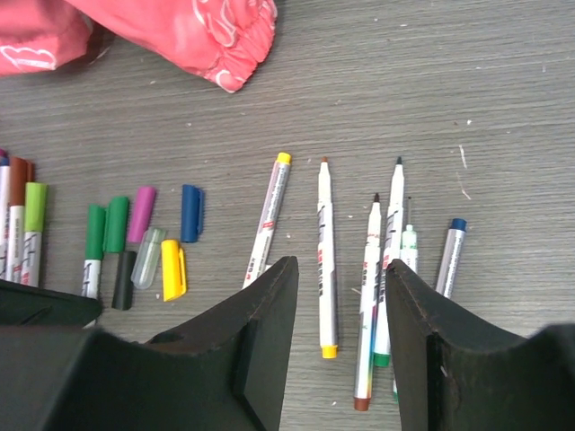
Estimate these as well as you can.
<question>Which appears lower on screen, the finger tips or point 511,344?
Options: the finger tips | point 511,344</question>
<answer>point 511,344</answer>
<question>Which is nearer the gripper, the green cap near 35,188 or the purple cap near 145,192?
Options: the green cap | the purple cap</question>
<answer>the purple cap</answer>
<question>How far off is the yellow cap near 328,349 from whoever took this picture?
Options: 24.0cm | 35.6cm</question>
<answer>24.0cm</answer>
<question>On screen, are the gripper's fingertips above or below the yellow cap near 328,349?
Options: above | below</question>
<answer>above</answer>
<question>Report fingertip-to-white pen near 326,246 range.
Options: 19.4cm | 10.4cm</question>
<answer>10.4cm</answer>
